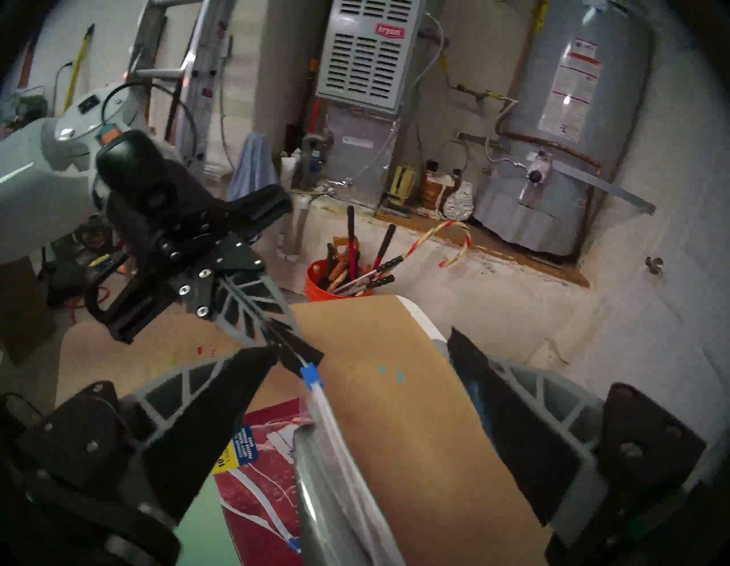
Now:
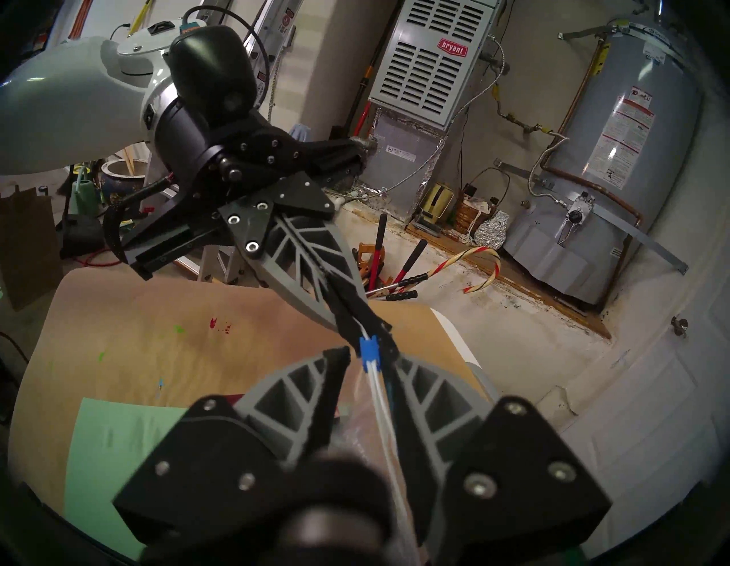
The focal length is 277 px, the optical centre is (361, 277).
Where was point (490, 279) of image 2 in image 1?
[462, 250]
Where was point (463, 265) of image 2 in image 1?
[436, 241]
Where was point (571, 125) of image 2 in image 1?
[520, 86]
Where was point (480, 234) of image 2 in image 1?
[448, 207]
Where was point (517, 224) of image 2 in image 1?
[482, 192]
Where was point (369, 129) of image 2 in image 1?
[323, 123]
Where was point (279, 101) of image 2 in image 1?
[229, 111]
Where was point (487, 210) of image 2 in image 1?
[451, 183]
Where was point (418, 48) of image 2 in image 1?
[355, 37]
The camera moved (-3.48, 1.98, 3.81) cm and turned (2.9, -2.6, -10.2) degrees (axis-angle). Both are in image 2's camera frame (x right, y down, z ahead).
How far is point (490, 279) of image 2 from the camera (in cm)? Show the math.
Same point in image 1: (462, 250)
Lens distortion: small
With the camera's turn undone = (462, 250) rotated by (-2.9, 2.6, 10.2) degrees = (478, 283)
Shift in x = 478 - 490 = -12 px
Pixels from centre = 478 - 361 = 117 px
Depth = (focal length * move right - pixels from centre * move ahead) / shift = (277 * (-3.48) - 117 * 3.81) / (-12) = (-963.96 - 445.77) / (-12) = -1409.73 / (-12) = 117.5 cm
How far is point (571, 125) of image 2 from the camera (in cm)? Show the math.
Same point in image 1: (520, 86)
Lens distortion: too large to triangulate
Depth by eye ~ 113.9 cm
